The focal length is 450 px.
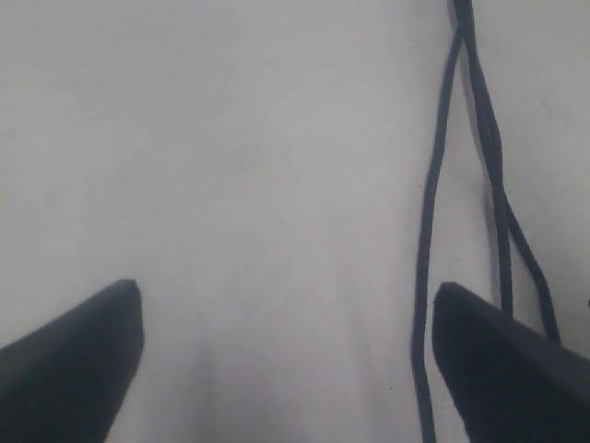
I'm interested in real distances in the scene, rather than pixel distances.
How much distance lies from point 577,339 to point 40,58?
403 mm

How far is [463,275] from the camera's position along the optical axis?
29.5 centimetres

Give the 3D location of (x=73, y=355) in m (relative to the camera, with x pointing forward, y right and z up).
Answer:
(0.085, -0.041, -0.029)

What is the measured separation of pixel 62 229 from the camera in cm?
28.0

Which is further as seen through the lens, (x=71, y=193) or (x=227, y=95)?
(x=227, y=95)

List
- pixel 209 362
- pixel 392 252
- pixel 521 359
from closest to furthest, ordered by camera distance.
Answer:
pixel 521 359 < pixel 209 362 < pixel 392 252

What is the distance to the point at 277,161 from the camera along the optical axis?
0.311 meters

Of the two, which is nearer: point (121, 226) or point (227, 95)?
point (121, 226)

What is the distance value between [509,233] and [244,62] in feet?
0.728

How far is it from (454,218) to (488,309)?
8.57 inches

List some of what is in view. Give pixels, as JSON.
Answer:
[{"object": "strands", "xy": [427, 231]}]

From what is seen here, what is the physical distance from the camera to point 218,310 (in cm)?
27.2

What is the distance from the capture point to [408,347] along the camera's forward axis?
10.87 inches

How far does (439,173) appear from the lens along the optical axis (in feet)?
1.049

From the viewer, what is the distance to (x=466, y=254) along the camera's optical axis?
301mm

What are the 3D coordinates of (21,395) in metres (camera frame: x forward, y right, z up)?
(0.068, -0.040, -0.029)

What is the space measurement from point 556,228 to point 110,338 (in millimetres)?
307

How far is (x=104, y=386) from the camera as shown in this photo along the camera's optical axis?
9.8 cm
